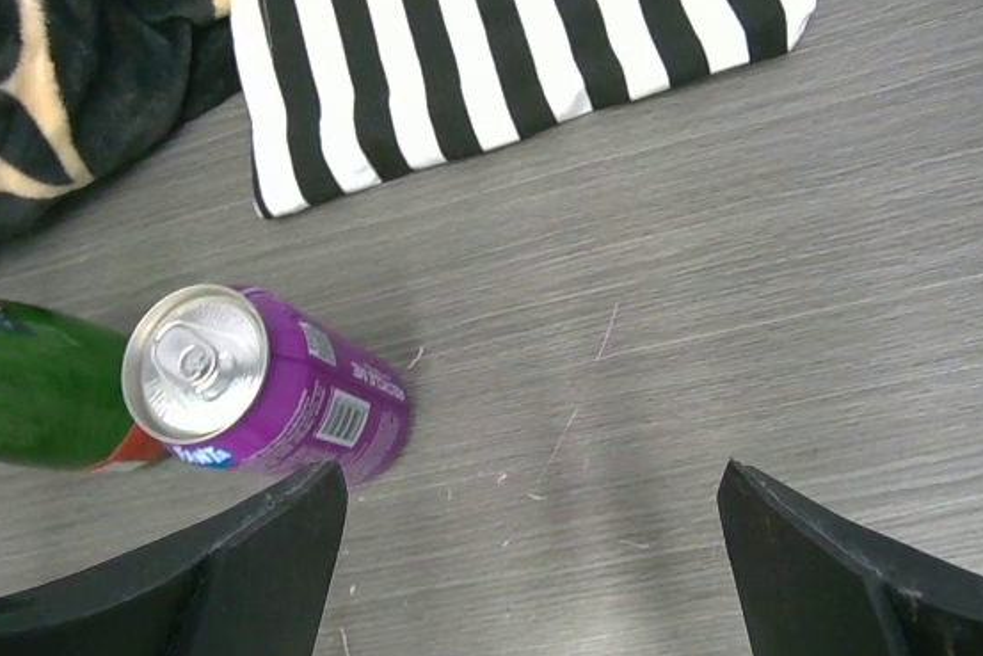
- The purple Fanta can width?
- 5.9 centimeters
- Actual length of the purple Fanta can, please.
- 11.5 centimeters
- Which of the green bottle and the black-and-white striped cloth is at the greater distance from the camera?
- The black-and-white striped cloth
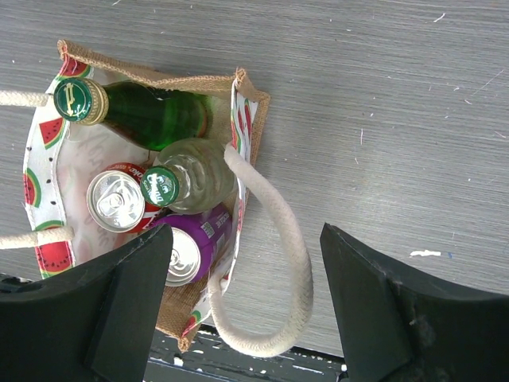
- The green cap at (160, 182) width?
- 2.5 centimeters
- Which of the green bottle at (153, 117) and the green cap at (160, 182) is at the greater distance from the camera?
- The green bottle
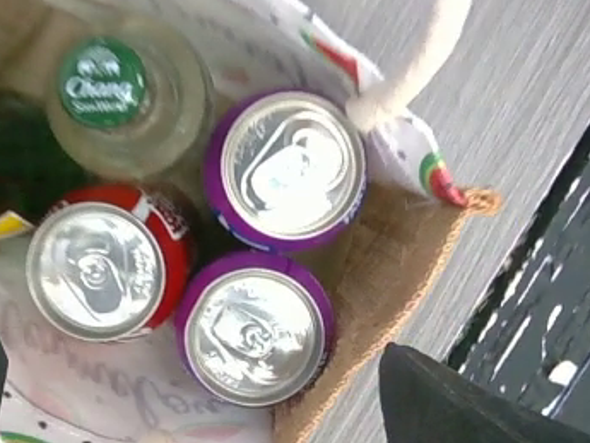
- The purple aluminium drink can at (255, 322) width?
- 5.8 centimeters
